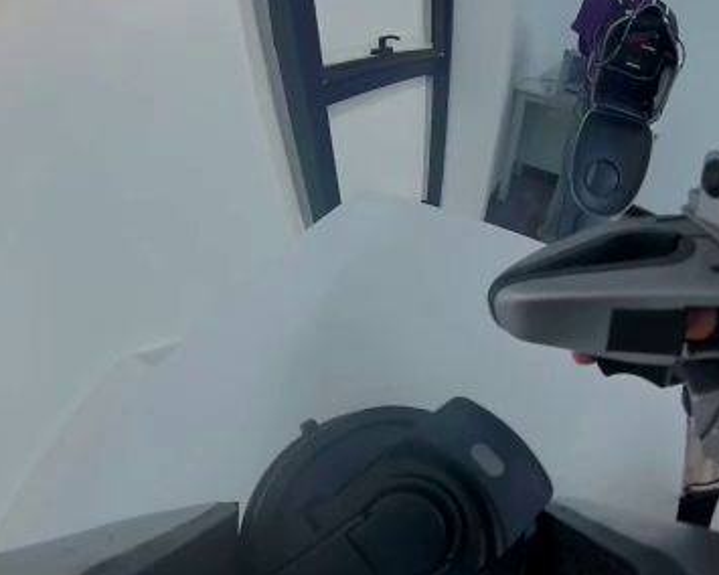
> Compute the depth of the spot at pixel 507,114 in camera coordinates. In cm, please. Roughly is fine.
The camera is 146 cm from the spot at pixel 507,114.
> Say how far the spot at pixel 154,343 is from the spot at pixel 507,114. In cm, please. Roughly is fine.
approx 183 cm
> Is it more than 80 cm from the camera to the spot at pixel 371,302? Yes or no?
no
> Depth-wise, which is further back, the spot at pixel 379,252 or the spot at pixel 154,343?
The spot at pixel 154,343 is deeper.
